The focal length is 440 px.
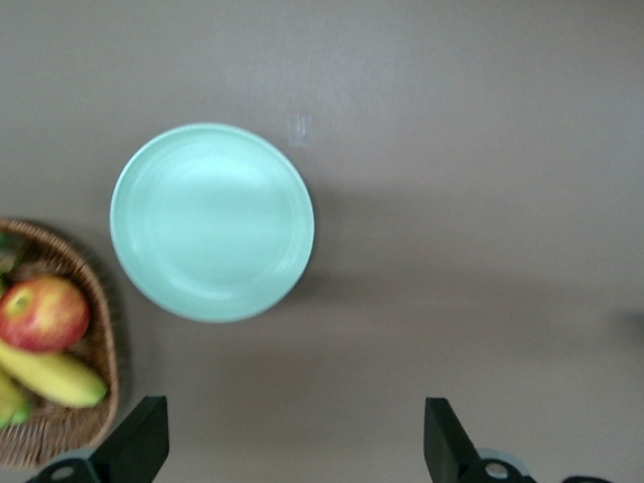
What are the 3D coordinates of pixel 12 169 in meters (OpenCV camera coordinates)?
(-0.309, -0.072, 0.432)

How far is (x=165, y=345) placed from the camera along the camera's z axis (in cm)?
48.5

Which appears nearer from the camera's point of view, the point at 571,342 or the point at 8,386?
the point at 8,386

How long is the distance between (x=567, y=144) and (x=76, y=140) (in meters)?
0.50

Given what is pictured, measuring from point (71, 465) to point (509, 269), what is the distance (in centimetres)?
45.9

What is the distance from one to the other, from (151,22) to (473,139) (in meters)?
0.33

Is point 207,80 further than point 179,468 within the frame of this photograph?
No

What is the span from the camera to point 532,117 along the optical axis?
43.7 cm

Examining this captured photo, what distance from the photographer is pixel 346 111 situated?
43.0cm

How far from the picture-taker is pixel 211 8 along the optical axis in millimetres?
403

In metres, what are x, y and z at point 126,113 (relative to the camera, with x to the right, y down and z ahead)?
(-0.191, -0.125, 0.423)

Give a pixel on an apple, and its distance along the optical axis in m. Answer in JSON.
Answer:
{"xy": [40, 314], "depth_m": 0.396}

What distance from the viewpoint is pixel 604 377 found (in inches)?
20.27

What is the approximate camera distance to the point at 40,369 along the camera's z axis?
0.43 metres

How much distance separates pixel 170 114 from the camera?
16.72 inches

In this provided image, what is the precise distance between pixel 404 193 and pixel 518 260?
0.15 meters

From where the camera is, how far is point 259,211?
447 millimetres

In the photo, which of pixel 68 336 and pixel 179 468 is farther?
pixel 179 468
